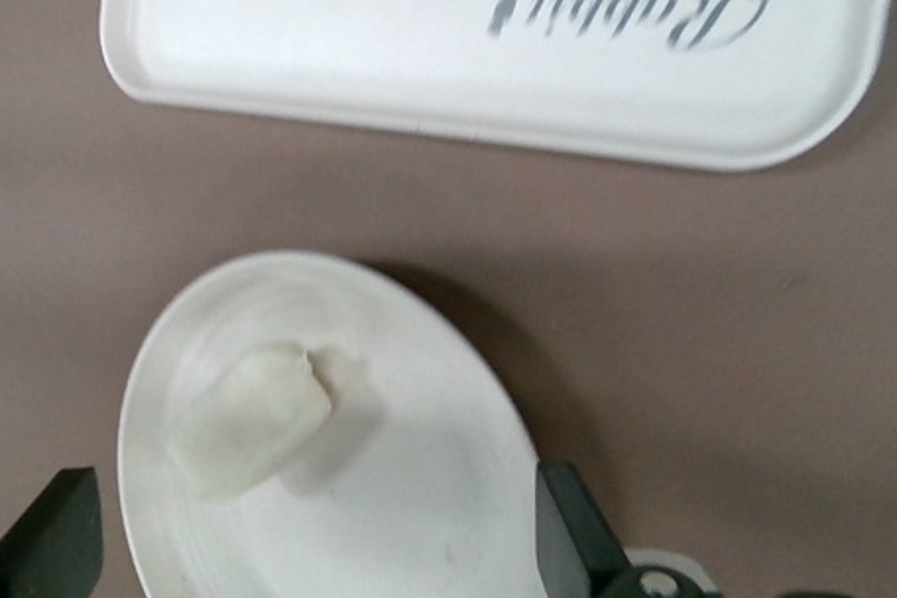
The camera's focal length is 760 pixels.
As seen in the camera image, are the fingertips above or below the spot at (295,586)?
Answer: Above.
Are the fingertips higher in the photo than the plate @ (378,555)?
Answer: Yes.
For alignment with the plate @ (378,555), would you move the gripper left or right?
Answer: Right.
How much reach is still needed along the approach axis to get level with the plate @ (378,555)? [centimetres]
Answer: Approx. 11.2 centimeters.
